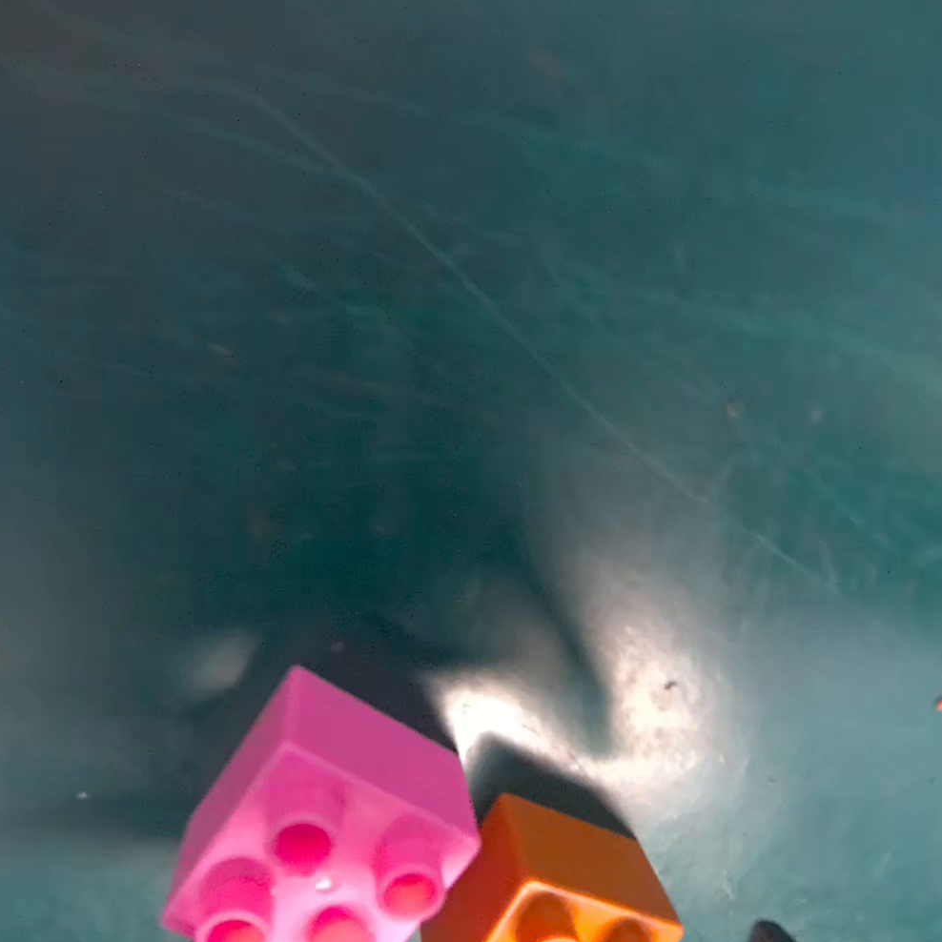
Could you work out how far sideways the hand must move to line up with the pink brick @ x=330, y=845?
left: 1.8 cm
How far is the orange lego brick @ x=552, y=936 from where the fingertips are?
1.0 cm
